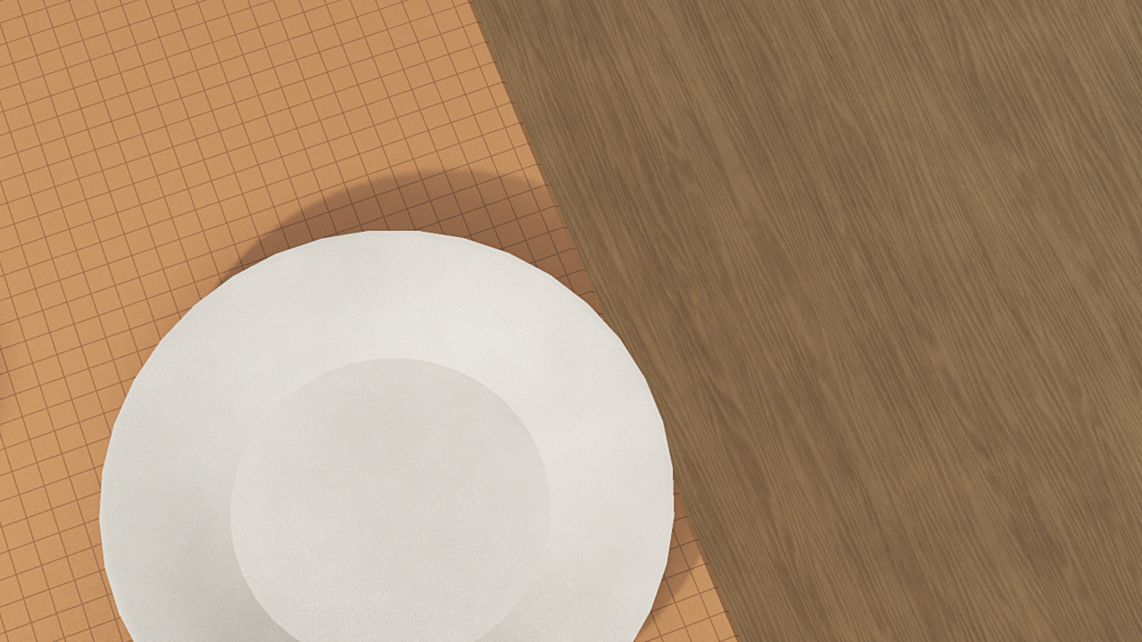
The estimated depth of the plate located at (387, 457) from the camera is 0.815 metres.
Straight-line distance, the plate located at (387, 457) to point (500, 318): 0.065 metres.
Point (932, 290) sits 1.518 metres from the camera.
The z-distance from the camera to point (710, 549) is 1.452 metres.
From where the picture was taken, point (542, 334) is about 0.821 metres away.
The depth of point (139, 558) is 0.786 metres.
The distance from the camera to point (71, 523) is 0.809 metres.
